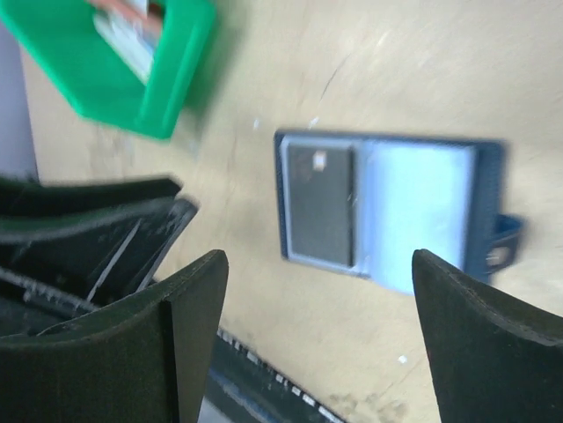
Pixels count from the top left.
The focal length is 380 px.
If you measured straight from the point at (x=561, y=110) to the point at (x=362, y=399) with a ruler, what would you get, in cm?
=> ~26 cm
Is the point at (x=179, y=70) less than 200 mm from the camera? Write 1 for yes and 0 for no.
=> 0
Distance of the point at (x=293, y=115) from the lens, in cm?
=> ~28 cm
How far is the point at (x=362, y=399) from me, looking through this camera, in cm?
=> ~31 cm
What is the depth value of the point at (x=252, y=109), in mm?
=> ~304 mm
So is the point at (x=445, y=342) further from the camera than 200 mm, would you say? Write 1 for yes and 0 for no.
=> 0
